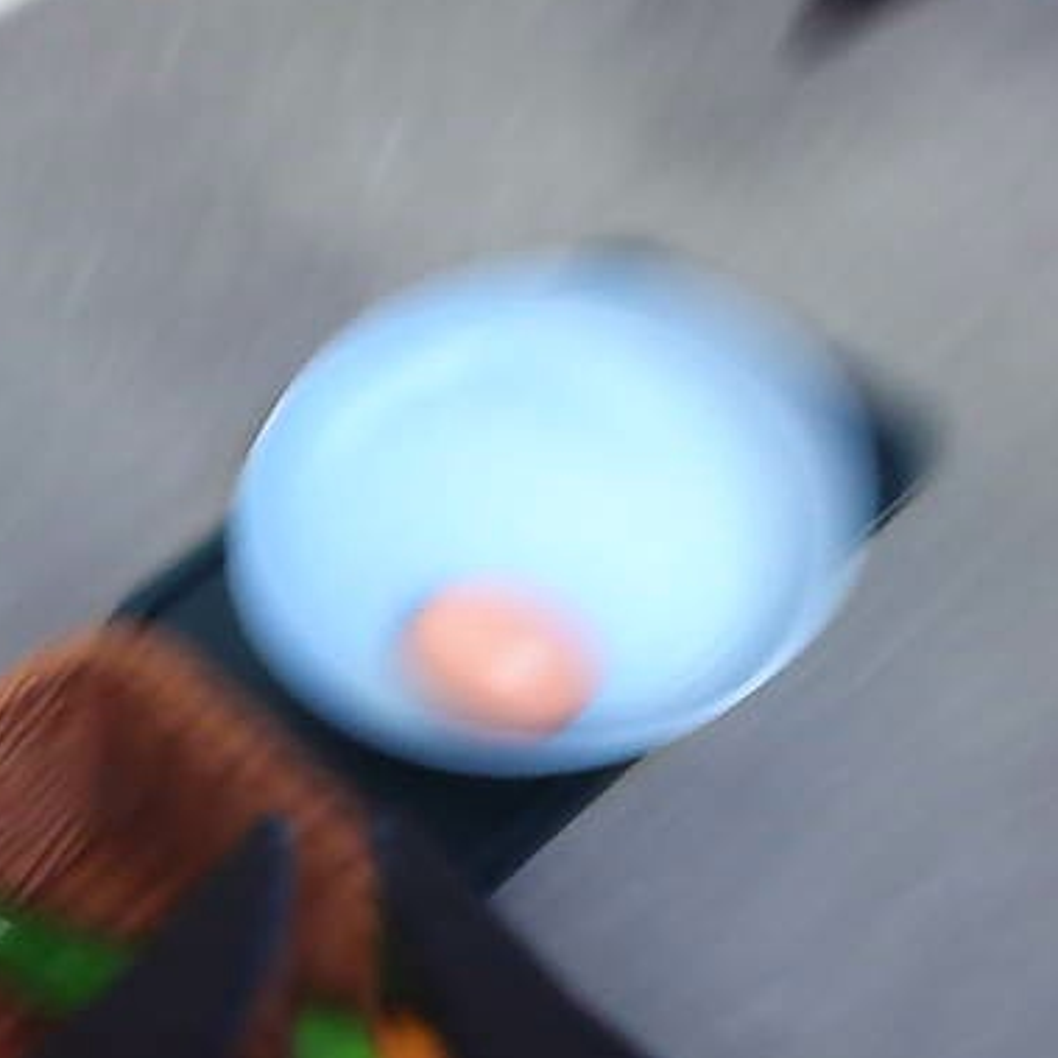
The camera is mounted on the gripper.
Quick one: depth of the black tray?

Roughly 39.2 centimeters from the viewpoint.

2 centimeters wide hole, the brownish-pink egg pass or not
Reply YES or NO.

NO.

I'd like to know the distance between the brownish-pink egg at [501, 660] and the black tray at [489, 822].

Close to 5.1 centimeters.

